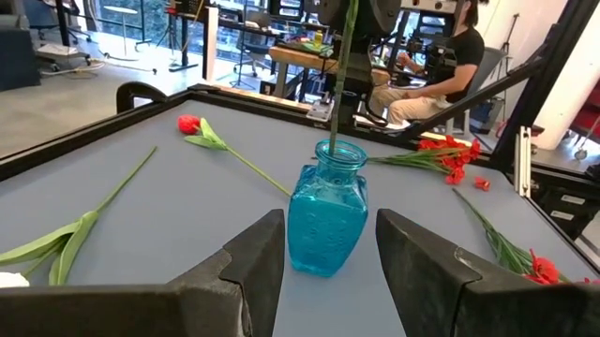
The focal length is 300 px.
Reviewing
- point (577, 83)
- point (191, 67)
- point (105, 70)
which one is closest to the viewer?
point (577, 83)

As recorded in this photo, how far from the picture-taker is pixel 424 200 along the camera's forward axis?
483 mm

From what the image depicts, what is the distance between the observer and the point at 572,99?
134.65 inches

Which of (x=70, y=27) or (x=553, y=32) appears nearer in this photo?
(x=553, y=32)

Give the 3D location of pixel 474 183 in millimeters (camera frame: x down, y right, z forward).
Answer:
(24, 328, 576)

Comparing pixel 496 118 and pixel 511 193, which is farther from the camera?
pixel 496 118

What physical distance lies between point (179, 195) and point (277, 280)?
33.0cm

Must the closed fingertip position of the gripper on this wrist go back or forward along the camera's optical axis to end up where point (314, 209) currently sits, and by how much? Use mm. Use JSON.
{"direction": "forward", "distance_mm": 148}

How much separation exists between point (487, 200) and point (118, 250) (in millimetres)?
548

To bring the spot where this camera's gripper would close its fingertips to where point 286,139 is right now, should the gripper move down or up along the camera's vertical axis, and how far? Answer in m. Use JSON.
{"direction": "up", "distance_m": 0.082}

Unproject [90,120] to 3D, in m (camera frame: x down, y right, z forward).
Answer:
(-0.429, -1.775, 2.514)

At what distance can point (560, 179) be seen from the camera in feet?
2.13

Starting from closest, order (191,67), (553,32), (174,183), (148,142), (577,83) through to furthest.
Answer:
(174,183)
(148,142)
(553,32)
(577,83)
(191,67)

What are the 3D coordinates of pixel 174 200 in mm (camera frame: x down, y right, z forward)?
(36, -157, 372)

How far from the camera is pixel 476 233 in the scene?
0.42 metres

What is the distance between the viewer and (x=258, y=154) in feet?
1.72

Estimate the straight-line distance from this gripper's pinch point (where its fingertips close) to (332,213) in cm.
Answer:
14.9

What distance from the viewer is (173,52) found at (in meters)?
4.30

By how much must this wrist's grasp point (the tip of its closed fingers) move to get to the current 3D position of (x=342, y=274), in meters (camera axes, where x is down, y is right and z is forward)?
(0.088, 0.031, 0.205)

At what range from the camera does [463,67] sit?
1.69m

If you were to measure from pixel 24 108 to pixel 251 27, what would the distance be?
2.40 meters

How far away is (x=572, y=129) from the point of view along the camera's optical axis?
3.69 metres

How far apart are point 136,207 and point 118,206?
1.9 centimetres

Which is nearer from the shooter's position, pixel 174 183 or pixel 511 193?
pixel 174 183

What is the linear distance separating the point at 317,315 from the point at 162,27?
493.0cm

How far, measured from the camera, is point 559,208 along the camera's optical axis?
670 millimetres

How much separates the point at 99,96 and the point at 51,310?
366.1 cm
